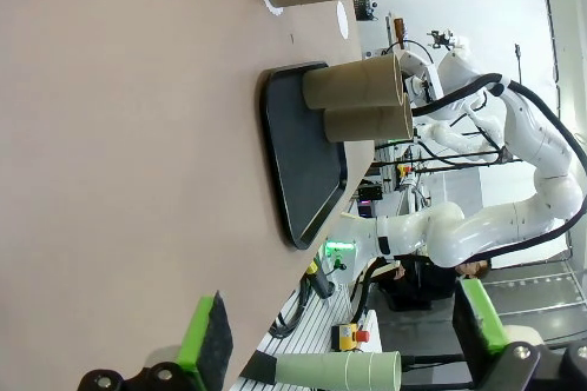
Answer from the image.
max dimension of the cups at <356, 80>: 15.9 centimeters.
